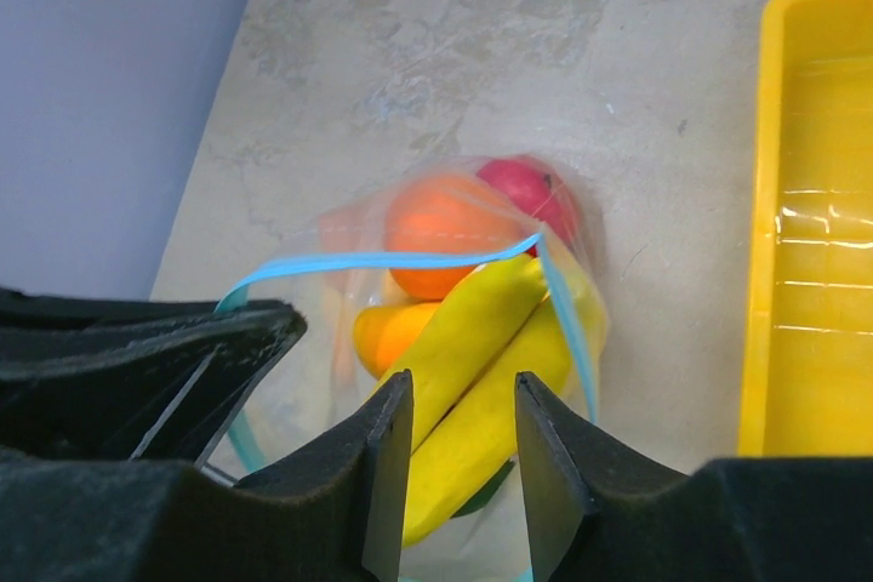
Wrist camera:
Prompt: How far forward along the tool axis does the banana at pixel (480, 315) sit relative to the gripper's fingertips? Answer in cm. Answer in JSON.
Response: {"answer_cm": 6.4}

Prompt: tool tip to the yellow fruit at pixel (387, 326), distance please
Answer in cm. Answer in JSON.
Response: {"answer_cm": 15.7}

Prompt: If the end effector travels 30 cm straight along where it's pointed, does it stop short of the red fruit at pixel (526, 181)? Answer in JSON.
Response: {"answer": false}

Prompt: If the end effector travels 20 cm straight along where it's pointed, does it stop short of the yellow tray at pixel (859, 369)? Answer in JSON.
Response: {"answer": false}

